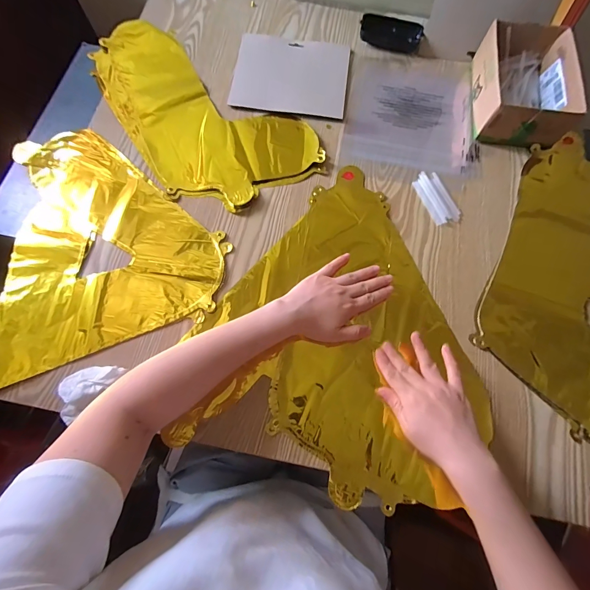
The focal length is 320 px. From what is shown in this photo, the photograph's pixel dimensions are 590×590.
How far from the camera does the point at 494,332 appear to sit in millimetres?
431

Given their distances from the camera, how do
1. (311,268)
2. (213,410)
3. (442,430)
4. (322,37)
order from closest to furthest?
(442,430), (213,410), (311,268), (322,37)

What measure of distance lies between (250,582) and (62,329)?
37.1 cm

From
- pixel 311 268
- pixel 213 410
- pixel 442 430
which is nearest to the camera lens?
pixel 442 430

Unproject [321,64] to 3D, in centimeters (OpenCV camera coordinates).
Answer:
(4.7, -41.6, 58.7)

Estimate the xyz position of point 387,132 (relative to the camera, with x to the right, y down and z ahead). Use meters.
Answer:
(0.156, -0.272, 0.545)

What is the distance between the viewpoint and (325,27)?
622mm

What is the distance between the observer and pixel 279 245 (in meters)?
0.472

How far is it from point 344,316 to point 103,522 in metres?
0.304

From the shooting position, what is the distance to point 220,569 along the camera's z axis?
0.763ft

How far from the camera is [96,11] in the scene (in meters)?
0.884

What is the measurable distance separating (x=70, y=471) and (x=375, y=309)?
0.360 m

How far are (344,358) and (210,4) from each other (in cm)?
72.1

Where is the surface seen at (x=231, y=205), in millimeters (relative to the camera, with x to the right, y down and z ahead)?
(-95, -136, 490)

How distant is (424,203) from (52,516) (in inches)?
21.36

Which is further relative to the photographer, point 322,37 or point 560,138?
point 322,37

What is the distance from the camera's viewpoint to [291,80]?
573mm

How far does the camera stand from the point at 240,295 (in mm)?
446

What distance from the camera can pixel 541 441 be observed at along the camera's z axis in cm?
39.4

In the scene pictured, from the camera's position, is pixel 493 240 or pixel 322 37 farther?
pixel 322 37

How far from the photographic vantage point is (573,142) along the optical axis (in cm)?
53.2

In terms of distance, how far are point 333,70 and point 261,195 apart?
0.292 m

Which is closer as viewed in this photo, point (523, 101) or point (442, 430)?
point (442, 430)
